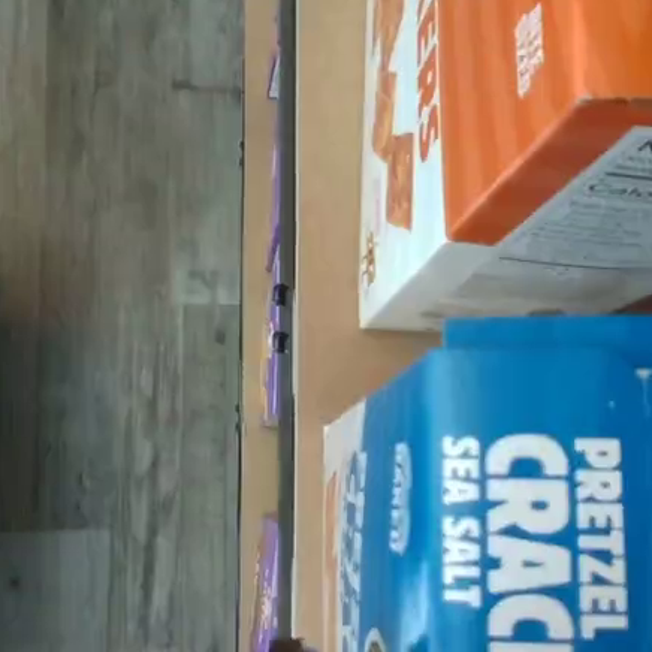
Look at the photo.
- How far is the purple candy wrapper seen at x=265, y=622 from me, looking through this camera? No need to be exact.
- Roughly 781 millimeters
